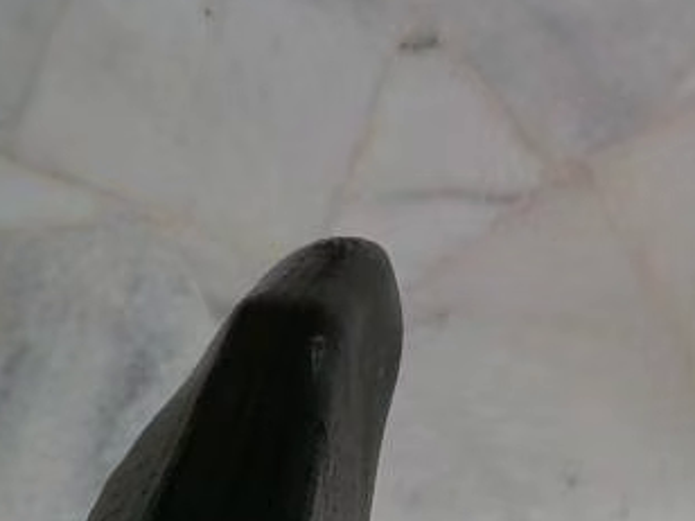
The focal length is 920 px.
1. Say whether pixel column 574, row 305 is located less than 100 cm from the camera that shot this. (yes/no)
yes
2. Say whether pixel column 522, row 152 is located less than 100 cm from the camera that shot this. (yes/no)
yes
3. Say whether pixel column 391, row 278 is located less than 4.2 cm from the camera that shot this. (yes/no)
no
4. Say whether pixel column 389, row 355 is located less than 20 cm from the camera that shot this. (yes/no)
yes
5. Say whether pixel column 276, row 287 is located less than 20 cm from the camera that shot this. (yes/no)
yes
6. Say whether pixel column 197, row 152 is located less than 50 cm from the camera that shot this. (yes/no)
no
